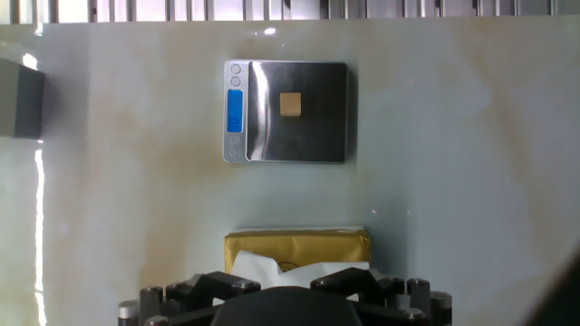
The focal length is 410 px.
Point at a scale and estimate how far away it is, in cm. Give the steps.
Position in the image: (285, 95)
Opposite edges: (224, 111), (348, 111)
Size in pixels = 348 - 224 = 124 px
Physical size ≈ 12.3 cm
Distance from the camera = focal length · physical size / size in pixels = 410 · 12.3 / 124 = 40.7 cm
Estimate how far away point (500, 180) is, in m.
0.422
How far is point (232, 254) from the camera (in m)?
0.363
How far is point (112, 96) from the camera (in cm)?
41.5
